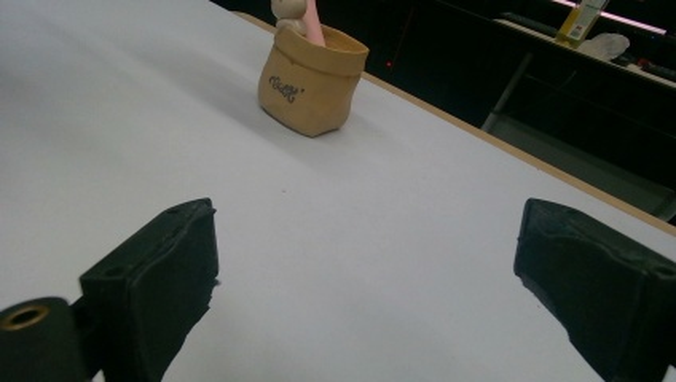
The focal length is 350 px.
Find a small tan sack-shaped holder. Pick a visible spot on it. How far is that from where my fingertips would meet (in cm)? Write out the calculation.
Where the fingertips would meet: pixel (364, 211), depth: about 11.2 cm
Small tan sack-shaped holder: pixel (311, 75), depth: about 27.0 cm
Forward = object depth - fingertip depth = 27.0 - 11.2 = 15.8 cm
Right of the fingertips: about -2.9 cm
Down from the fingertips: about -9.7 cm
Distance = sqrt(forward^2 + right^2 + down^2) = sqrt(15.8^2 + (-2.9)^2 + (-9.7)^2) = 18.8 cm
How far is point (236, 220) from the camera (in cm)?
19.9
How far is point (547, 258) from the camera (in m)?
0.082
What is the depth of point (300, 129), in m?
0.296
